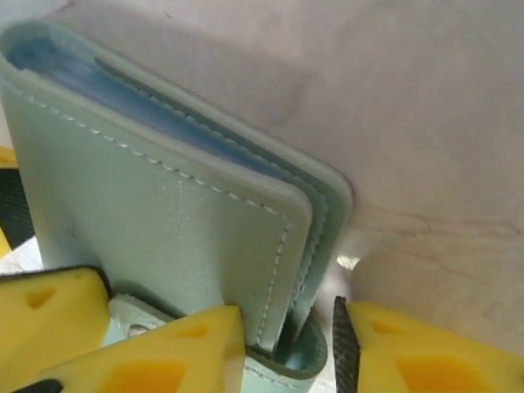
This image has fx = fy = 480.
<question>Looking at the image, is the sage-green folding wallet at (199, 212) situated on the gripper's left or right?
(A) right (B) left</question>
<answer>(B)</answer>
